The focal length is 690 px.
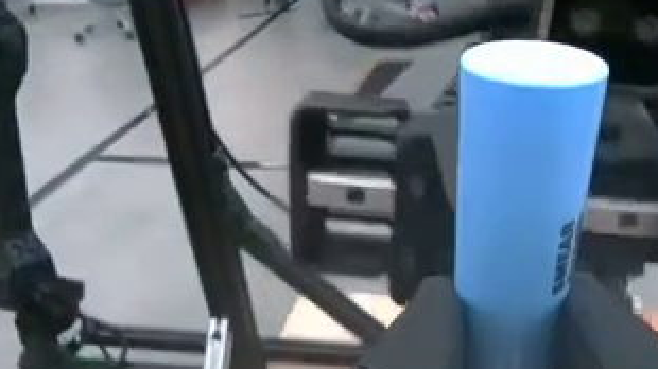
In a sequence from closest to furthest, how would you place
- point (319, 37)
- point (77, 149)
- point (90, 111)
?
point (77, 149) → point (90, 111) → point (319, 37)

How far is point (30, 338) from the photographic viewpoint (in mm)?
817

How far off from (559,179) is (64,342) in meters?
0.85

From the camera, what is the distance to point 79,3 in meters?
5.89

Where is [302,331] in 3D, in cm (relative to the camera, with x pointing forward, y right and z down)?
(83.5, -2.8, 17.7)

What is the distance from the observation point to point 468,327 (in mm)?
93

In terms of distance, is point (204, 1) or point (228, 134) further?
point (204, 1)

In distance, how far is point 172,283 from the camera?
2432mm

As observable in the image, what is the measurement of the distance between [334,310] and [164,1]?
1.067 feet

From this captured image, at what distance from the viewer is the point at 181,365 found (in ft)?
2.68

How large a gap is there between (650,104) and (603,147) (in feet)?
0.07

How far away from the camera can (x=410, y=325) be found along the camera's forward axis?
0.08 metres

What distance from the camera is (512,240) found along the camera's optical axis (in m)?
0.09

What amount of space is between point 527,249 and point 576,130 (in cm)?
1.7

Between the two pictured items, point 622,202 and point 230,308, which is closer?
point 622,202

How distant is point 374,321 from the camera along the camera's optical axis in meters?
0.69

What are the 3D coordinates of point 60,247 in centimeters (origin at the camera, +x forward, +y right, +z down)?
(272.7, -98.0, 23.5)
